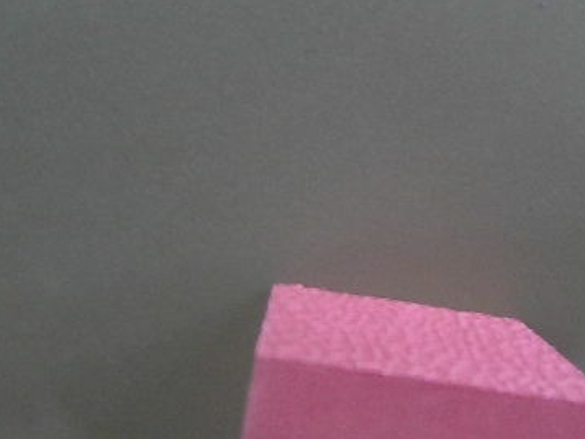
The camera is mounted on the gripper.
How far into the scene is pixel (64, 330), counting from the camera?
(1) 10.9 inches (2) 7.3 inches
2

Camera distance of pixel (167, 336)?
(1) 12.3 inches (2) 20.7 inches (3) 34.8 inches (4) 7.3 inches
4

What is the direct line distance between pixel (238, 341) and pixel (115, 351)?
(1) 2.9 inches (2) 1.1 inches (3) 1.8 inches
2

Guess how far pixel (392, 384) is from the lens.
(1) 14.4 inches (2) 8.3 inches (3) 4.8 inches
3

